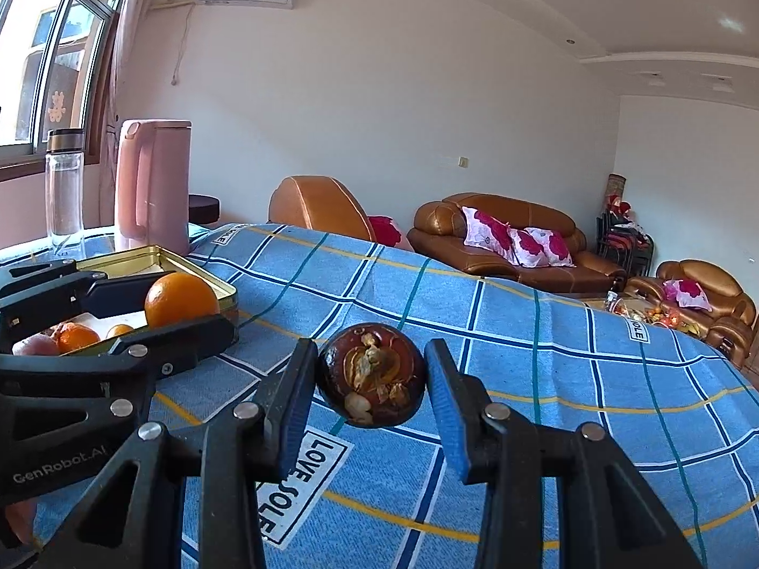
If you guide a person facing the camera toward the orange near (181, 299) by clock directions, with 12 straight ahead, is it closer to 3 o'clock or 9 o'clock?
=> 3 o'clock
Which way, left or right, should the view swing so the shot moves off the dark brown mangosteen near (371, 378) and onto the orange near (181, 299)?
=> left
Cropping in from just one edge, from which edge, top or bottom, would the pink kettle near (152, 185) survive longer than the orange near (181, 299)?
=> bottom
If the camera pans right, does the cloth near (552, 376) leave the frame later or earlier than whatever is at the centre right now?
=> later
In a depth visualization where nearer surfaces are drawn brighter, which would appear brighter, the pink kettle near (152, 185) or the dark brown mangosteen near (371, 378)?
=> the dark brown mangosteen
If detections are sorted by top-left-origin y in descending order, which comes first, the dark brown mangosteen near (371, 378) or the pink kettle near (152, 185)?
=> the dark brown mangosteen
